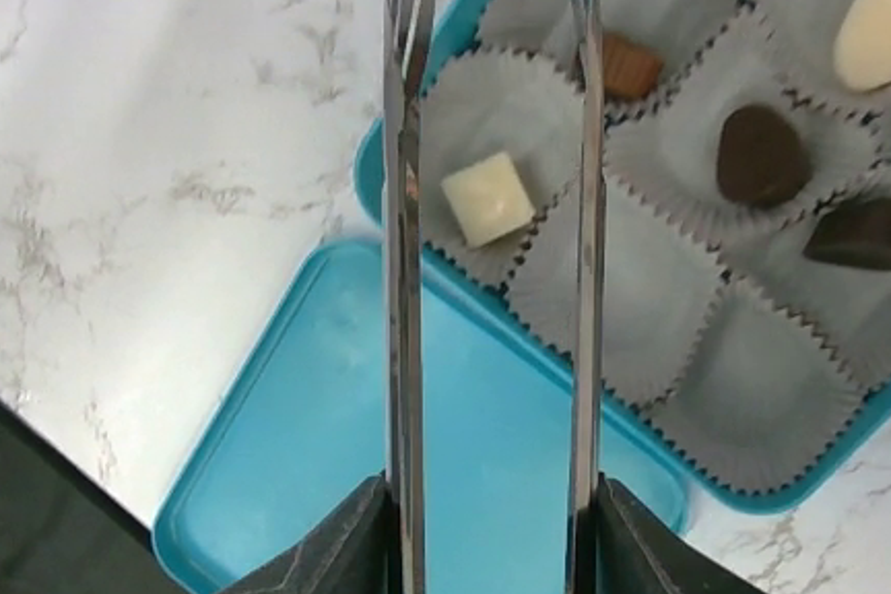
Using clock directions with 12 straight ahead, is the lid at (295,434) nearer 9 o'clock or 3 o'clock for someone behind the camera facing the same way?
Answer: 9 o'clock
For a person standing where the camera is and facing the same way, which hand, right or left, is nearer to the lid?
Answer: Left
